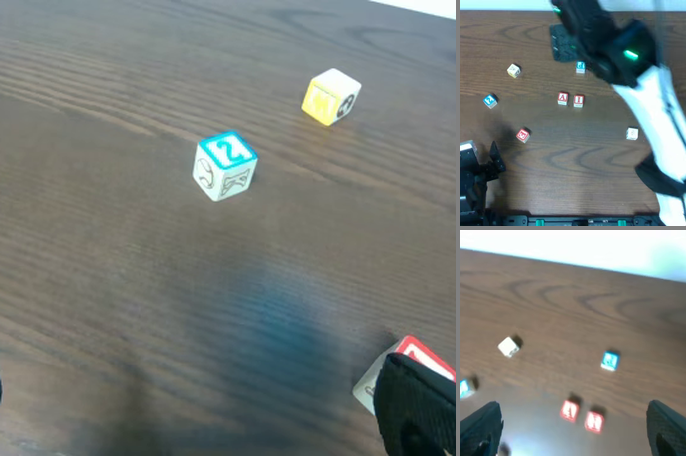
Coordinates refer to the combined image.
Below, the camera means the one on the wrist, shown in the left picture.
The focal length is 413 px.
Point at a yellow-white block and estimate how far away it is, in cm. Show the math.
Location: (331, 98)
Edges: (318, 120), (342, 73)
Apparent span = √((342 - 318)² + (120 - 73)²) = 53 px
Physical span ≈ 4.2 cm
Distance = focal length · physical span / apparent span = 413 · 4.2 / 53 = 32.7 cm
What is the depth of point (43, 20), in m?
0.40
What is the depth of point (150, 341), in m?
0.21
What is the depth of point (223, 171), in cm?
25.4
